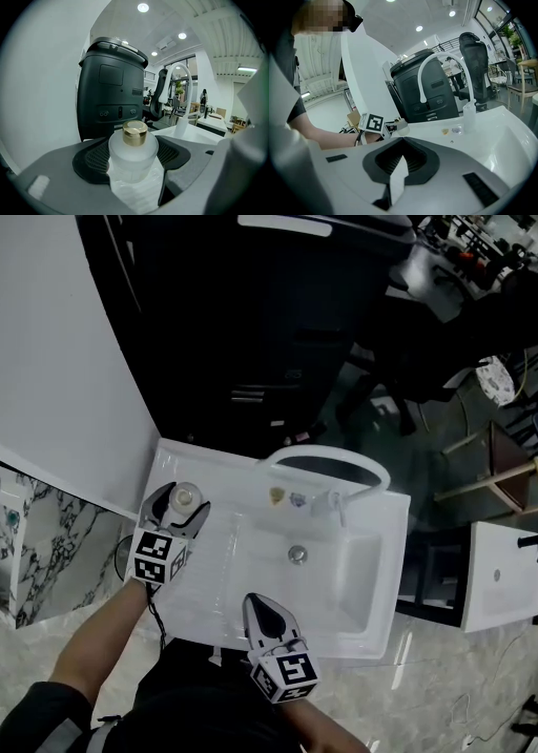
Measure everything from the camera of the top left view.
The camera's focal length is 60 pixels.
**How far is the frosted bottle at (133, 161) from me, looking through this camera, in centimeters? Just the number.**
5.7

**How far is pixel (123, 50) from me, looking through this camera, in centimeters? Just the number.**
35.2

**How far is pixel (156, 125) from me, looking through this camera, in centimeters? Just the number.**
158.4

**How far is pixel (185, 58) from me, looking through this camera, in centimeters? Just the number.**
356.5

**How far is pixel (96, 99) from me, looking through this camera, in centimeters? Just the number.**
34.6

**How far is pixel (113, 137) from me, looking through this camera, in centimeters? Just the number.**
7.8

